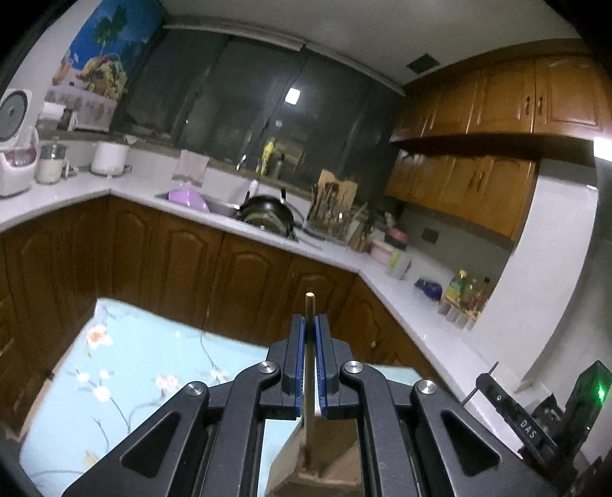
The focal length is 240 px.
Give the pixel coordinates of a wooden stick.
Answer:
(309, 302)

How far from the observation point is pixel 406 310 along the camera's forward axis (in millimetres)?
907

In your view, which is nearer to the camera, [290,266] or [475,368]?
[475,368]

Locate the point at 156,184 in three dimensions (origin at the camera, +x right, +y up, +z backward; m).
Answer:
(-0.962, 0.510, -1.281)

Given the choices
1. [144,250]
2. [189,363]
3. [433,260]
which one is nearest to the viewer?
[189,363]

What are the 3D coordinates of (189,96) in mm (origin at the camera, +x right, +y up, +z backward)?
(-832, 1200, -1263)

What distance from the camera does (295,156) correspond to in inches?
60.96

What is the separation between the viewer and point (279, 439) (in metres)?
0.259

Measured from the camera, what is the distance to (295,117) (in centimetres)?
145.8

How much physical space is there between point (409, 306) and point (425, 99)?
150.9 centimetres

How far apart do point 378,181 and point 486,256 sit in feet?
3.213

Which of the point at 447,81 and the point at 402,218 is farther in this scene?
the point at 402,218

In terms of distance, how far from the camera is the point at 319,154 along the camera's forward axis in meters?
1.571

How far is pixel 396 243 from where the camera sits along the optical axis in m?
1.634

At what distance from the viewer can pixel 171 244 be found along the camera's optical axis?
93.1cm

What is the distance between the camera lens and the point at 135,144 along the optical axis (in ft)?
4.165

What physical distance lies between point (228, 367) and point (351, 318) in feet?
2.759

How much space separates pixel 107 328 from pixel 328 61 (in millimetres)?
2019

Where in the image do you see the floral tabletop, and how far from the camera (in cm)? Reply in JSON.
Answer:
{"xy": [153, 363], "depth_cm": 28.6}
